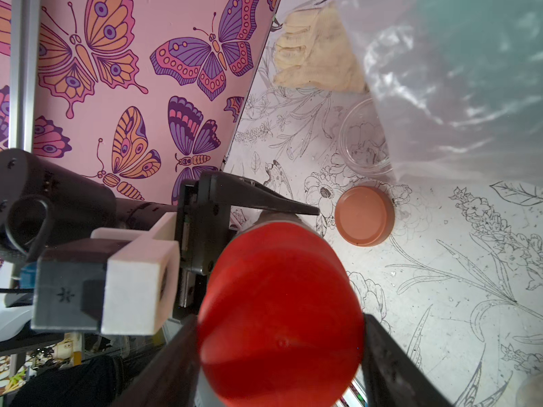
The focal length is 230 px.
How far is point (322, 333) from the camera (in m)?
0.08
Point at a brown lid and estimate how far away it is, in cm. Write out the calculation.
Position in the image: (364, 214)
Edge pixels: (334, 216), (394, 216)
Size in the image = 394 - 334 = 60 px
Physical size ~ 8.3 cm
Depth = focal length * physical size / size in the image = 230 * 8.3 / 60 = 31.8 cm
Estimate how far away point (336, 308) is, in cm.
8.1
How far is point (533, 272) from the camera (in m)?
0.22
